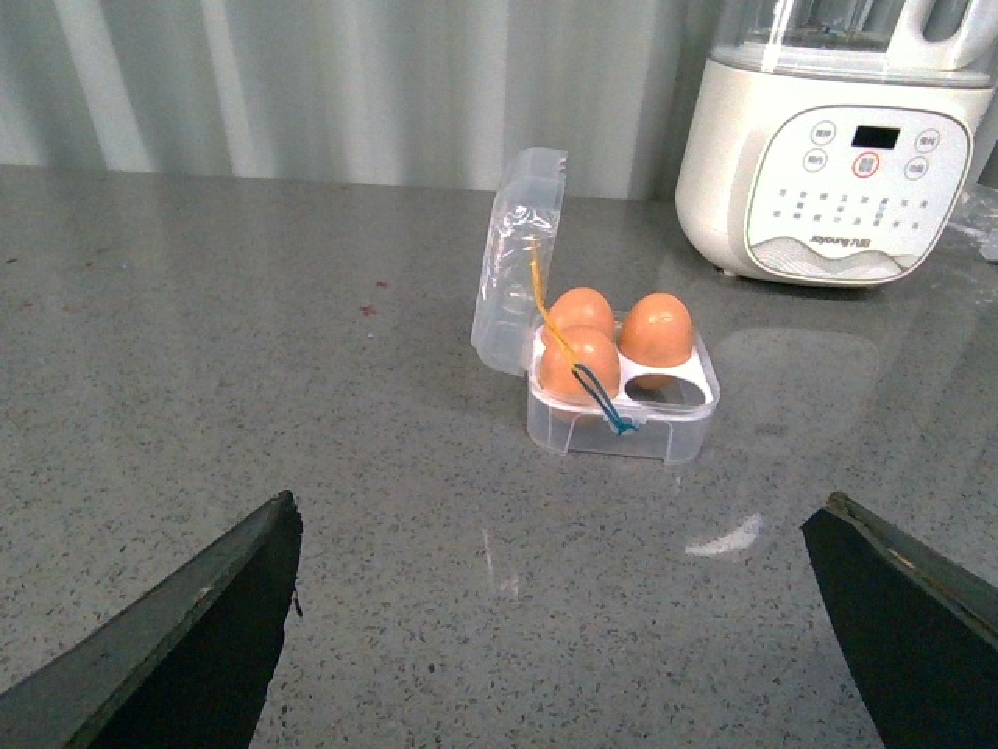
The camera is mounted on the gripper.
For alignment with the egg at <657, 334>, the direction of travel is right.
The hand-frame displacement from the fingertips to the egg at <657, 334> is 7.9 cm to the right, 7.9 cm down and 23.3 cm forward.
